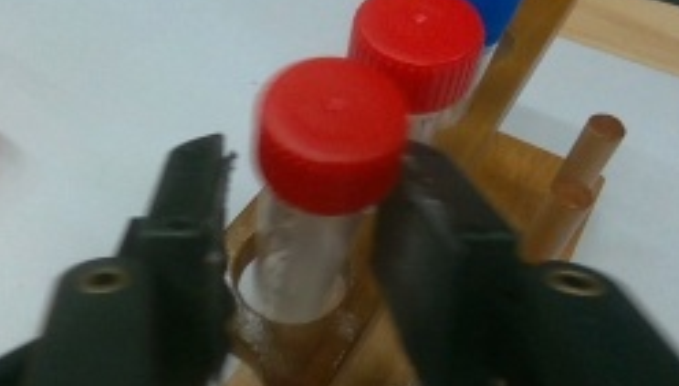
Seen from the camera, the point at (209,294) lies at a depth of 3.0 inches.
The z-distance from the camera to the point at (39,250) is 8.4 inches.
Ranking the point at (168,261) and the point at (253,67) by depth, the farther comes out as the point at (253,67).
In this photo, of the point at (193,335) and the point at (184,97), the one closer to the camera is the point at (193,335).
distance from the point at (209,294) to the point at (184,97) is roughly 8.3 inches
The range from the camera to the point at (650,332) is 2.7 inches.
